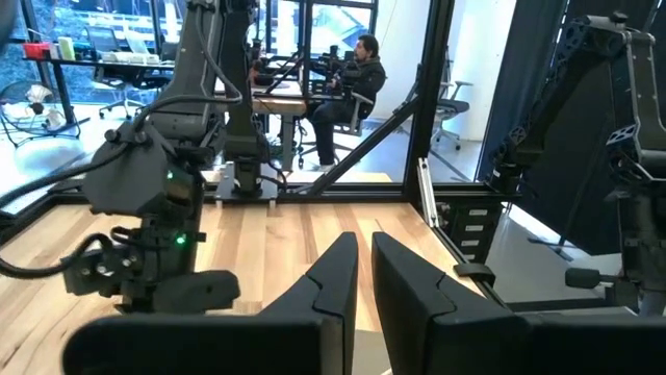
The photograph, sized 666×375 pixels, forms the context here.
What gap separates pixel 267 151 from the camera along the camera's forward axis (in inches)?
26.71

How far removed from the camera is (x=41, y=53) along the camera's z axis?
3492mm

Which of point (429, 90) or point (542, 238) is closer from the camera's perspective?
point (429, 90)

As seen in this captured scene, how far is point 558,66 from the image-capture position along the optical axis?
0.607m

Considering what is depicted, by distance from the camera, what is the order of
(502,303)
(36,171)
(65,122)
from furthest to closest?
1. (65,122)
2. (36,171)
3. (502,303)

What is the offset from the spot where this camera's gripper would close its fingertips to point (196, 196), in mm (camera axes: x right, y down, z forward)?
(-145, -14, 217)

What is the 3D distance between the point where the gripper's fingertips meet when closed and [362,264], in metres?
0.437

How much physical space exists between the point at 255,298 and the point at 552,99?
2.062 feet

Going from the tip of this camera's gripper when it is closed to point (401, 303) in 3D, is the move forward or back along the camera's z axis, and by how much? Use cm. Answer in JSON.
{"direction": "back", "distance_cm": 3.5}

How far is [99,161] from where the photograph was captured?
0.262 metres

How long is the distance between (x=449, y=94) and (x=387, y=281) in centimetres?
397.6

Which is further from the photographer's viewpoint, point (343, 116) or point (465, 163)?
point (465, 163)

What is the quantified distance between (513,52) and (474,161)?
117.6cm

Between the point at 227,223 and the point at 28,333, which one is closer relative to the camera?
the point at 28,333

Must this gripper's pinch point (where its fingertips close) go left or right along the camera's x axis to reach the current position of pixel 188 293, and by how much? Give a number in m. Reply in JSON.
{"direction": "left", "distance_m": 0.136}

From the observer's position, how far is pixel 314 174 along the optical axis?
842mm

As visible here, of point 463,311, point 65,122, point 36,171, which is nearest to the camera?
point 463,311

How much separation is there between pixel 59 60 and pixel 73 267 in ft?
14.557

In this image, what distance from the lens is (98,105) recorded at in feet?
12.719

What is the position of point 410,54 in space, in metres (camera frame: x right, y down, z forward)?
(0.846, -1.530, 3.779)

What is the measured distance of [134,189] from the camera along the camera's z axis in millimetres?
268

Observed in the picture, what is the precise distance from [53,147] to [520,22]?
4.397 m

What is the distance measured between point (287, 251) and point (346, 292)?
0.496m

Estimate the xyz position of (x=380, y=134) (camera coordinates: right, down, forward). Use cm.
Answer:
(9.1, -11.3, 68.3)

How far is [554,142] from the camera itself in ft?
7.264

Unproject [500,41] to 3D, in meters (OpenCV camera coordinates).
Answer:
(1.582, -1.437, 3.211)

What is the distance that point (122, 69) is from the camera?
3.658 meters
